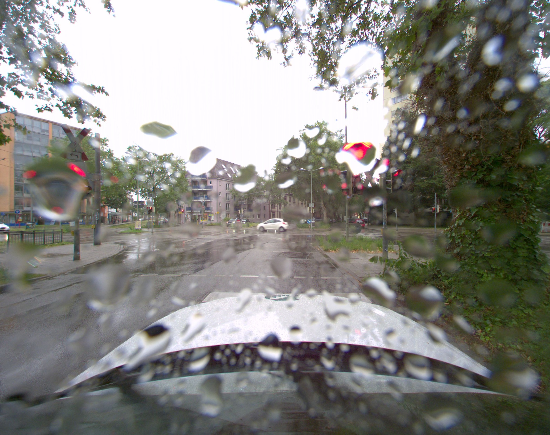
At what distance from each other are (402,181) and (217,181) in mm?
51726

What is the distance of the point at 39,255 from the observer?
889cm

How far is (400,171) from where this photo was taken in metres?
6.71

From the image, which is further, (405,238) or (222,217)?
(222,217)

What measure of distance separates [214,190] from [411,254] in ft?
175

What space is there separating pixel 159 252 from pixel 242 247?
21.0 m

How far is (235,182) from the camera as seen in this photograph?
54169mm

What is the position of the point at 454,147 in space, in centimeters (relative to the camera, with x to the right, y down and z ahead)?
(266, -103, 312)

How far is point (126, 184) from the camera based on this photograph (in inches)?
1204

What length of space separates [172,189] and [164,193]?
12.0ft

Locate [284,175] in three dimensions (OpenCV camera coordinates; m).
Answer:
(0.85, -6.53, 33.55)

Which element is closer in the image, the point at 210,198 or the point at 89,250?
the point at 89,250

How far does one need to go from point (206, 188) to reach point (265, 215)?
79.9 ft

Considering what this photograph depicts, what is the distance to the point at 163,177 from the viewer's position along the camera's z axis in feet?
114

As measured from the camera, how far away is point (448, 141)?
3.18 metres

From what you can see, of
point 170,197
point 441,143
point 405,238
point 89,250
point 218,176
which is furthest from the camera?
point 218,176

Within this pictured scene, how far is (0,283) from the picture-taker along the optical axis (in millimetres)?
4833

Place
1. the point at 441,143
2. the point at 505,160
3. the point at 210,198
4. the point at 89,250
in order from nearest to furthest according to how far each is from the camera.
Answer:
the point at 441,143 < the point at 89,250 < the point at 505,160 < the point at 210,198

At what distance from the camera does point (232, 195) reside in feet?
182

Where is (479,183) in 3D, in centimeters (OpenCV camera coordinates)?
(2318, -370, 2374)

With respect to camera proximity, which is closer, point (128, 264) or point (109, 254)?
point (128, 264)

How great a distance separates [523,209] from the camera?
31.4 meters

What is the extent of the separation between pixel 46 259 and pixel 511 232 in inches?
1410
